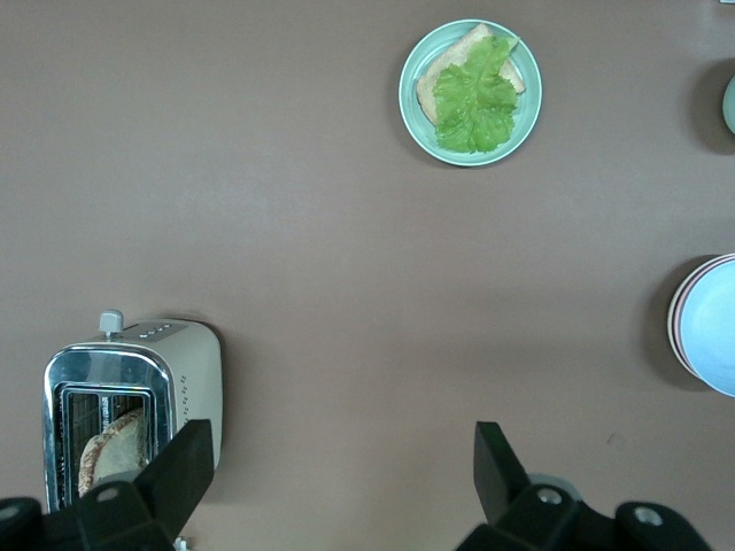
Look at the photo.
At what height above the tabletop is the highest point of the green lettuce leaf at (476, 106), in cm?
3.9
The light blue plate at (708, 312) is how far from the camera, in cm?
64.9
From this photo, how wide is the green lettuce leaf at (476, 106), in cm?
10.9
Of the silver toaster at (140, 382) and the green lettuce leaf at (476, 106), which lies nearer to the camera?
silver toaster
